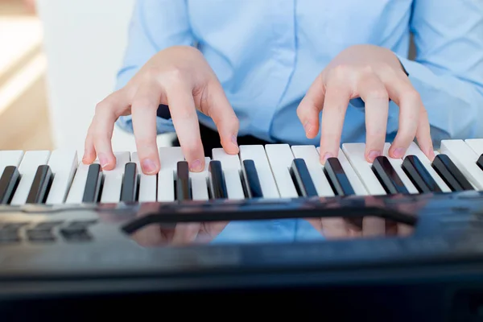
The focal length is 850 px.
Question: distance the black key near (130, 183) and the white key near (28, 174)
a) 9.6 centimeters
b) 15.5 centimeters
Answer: a

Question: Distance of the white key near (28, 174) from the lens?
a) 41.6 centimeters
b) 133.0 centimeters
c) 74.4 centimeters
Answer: c

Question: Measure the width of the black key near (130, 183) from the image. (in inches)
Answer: 0.5 inches

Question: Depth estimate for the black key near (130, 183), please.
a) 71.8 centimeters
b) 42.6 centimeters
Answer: a

